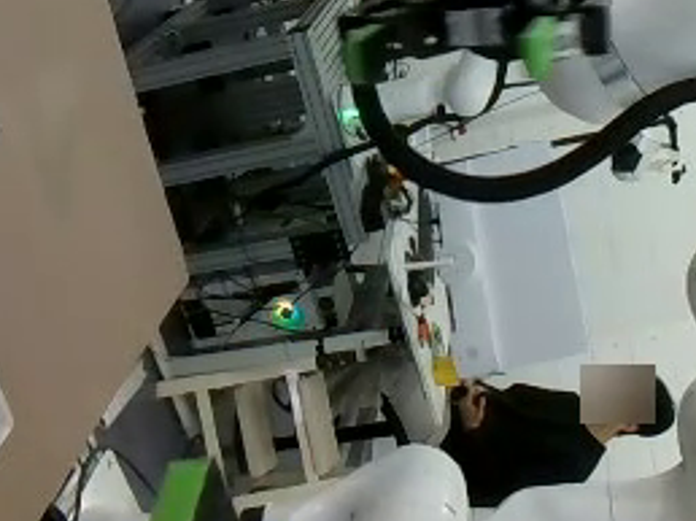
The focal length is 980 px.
Camera-to-spot at pixel (192, 103) range?
Answer:
267 centimeters.
Is the spot at pixel (144, 238) nearer to the camera than the spot at pixel (516, 303), or the other way round?
Answer:
The spot at pixel (144, 238).
How far does the spot at pixel (608, 241) lie from the point of view of this shot?
Answer:
402 centimeters.
Measure the straight-line distance from the spot at pixel (284, 392) to the spot at pixel (451, 471).
Answer:
219 centimeters.
In terms of distance to the camera, which is greater: the spot at pixel (451, 471) or the spot at pixel (694, 152)?
Answer:
The spot at pixel (694, 152).
does the spot at pixel (284, 392) sit further than 200 centimeters away from the lens
(yes/no)
Answer:
Yes.
